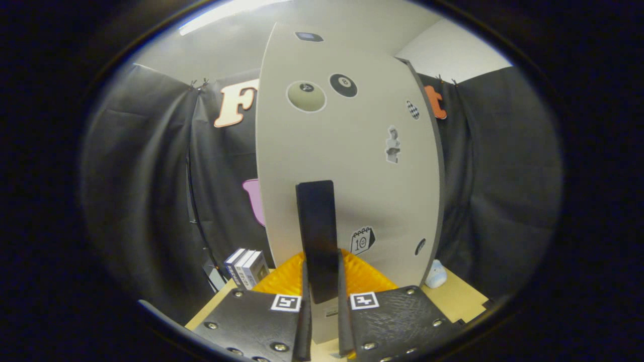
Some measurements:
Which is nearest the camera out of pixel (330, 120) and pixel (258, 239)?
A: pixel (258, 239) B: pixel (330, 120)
B
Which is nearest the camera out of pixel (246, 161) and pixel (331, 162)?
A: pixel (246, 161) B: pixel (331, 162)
B
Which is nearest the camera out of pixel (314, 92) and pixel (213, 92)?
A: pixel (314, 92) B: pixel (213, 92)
A
